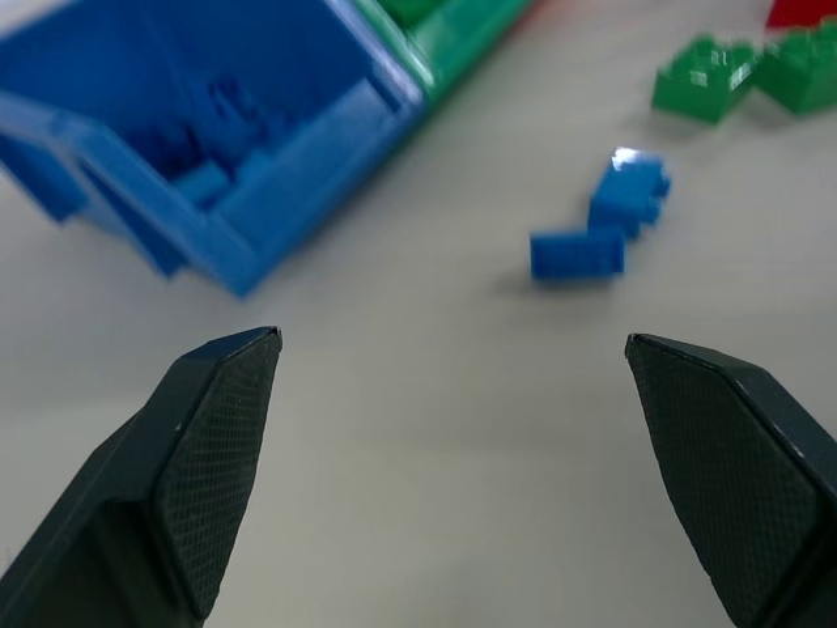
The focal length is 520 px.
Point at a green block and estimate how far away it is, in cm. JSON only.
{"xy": [710, 75], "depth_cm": 21.6}
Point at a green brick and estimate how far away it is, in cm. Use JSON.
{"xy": [798, 72], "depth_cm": 20.5}
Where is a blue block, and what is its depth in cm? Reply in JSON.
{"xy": [204, 127], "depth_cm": 26.7}
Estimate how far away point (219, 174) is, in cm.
21.3
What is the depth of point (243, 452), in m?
0.082
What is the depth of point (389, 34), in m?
0.218
